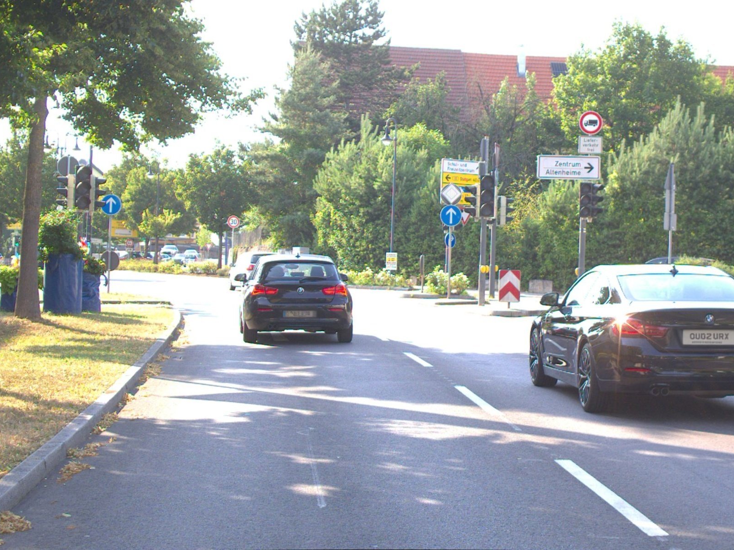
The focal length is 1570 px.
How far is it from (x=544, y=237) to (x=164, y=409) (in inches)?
1899

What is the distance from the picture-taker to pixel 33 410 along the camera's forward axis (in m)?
13.7

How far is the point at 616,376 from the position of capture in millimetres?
13571

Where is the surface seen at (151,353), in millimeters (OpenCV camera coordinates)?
(-2861, 1030, 20888)

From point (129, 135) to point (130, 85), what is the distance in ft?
4.73

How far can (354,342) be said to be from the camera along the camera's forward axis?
25489 mm

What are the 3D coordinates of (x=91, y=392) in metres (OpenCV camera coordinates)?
(-2.67, 1.13, 15.24)

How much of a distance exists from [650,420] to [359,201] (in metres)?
57.2

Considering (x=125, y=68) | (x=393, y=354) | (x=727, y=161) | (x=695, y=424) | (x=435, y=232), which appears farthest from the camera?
(x=435, y=232)

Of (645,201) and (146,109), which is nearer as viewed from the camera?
(146,109)

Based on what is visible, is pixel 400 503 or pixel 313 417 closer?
pixel 400 503

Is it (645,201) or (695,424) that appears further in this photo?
(645,201)

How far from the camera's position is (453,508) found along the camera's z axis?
937 cm

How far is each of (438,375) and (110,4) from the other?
614 centimetres

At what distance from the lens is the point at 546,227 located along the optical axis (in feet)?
204

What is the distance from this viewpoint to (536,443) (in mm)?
12460

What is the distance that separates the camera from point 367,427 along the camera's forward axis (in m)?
13.5

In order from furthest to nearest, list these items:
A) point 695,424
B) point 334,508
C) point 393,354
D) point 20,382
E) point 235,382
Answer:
1. point 393,354
2. point 235,382
3. point 20,382
4. point 695,424
5. point 334,508

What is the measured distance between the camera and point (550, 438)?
12.8 meters

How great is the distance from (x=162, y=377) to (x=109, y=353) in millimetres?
2780

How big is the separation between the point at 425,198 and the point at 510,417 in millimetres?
53257

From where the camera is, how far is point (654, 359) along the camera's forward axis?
44.2ft

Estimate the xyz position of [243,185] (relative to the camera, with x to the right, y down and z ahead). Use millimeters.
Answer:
(-6266, -4485, 79638)
